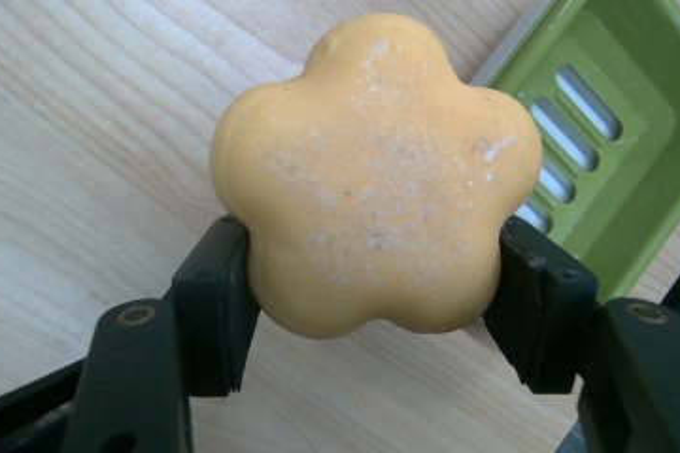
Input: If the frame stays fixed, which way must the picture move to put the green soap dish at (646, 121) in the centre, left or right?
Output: left
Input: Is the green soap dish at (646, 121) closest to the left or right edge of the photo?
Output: right
